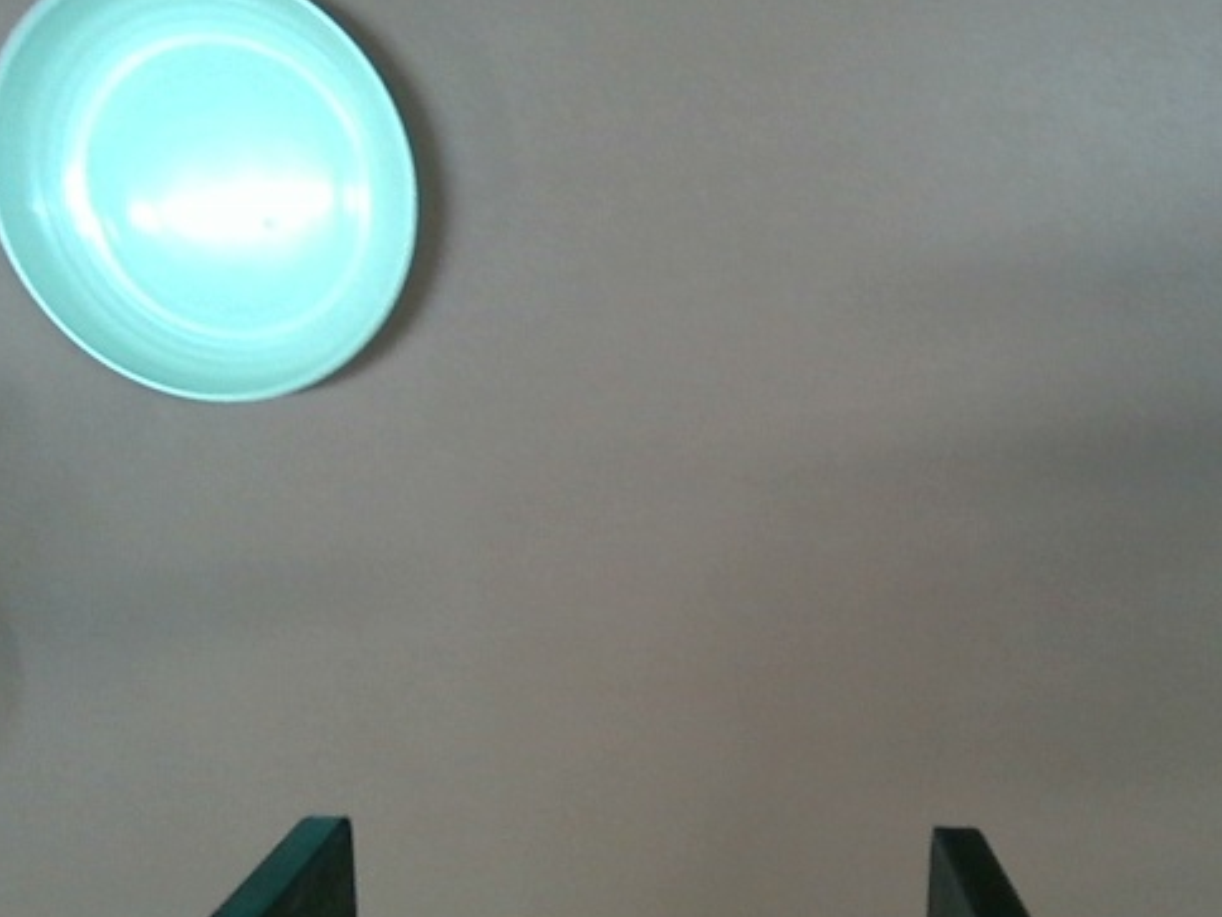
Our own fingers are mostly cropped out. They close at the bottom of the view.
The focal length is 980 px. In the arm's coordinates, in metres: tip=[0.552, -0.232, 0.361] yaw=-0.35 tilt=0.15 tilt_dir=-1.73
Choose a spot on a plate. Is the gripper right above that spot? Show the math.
Plate: at (200, 173)
Spot straight below the gripper: (664, 466)
Offset right in the image ≈ -0.221 m
Offset up in the image ≈ 0.154 m
Image right, in the arm's axes = (cos(yaw), sin(yaw)) = (cos(-0.35), sin(-0.35)) = (0.939, -0.343)
Image up, in the arm's axes = (-sin(yaw), cos(yaw)) = (0.343, 0.939)
Move = offset right * image right + offset up * image up = -0.221 * (0.939, -0.343) + 0.154 * (0.343, 0.939) = (-0.155, 0.220) m
New position = tip + move = (0.552, -0.232) + (-0.155, 0.220) = (0.397, -0.012) m
Distance to move = sqrt((-0.155)^2 + 0.220^2) = 0.269 m
Lined up (within 0.02 m)? 0.269 >= 0.02, so no
